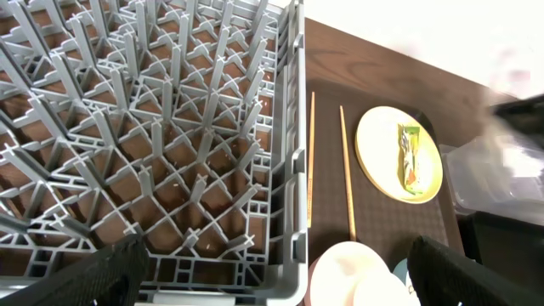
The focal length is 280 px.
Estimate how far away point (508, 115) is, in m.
0.358
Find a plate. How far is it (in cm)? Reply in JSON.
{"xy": [380, 154], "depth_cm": 48.9}
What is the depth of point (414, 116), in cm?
55.5
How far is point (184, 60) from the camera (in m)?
0.408
